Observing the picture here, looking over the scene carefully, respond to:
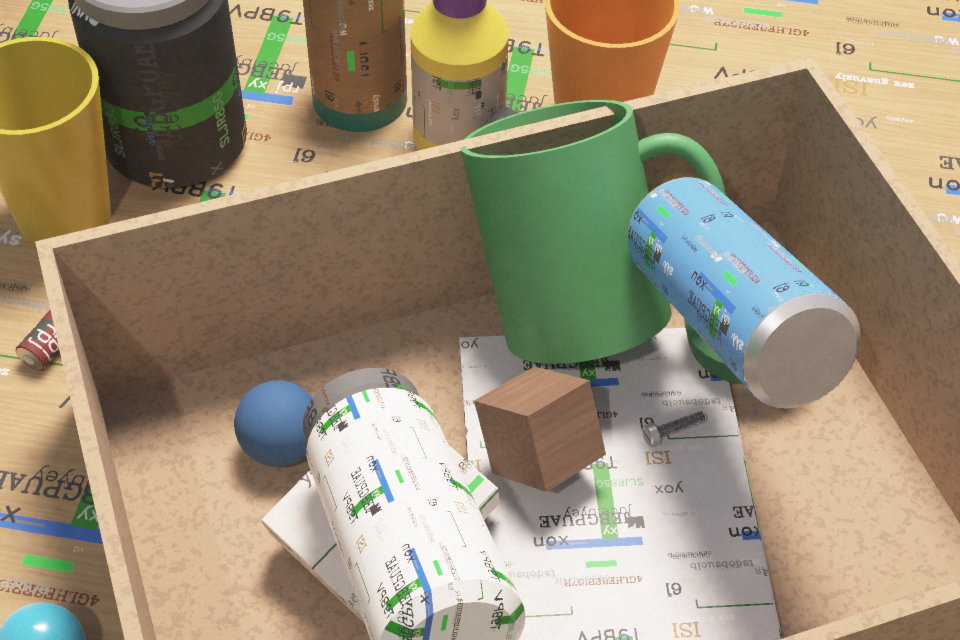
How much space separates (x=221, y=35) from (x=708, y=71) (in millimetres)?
313

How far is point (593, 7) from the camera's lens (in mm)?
899

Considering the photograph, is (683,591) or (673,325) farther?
(673,325)

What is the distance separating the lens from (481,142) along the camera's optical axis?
2.452 ft

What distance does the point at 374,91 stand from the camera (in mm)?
897

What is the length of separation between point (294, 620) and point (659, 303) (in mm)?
234

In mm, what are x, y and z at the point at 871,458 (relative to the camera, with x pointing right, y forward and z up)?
(199, 775, -70)

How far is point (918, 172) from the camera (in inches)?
35.66

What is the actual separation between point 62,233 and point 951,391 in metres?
0.478

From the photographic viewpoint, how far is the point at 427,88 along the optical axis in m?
0.863

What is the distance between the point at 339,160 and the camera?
2.970 ft

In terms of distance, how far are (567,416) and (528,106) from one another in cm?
28.3

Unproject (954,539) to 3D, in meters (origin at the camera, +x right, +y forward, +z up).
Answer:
(0.232, 0.746, -0.107)

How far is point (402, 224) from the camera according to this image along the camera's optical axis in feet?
2.527

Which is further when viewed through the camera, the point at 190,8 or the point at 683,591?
the point at 190,8

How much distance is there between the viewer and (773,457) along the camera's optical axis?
2.541 feet

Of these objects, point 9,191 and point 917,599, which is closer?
point 917,599
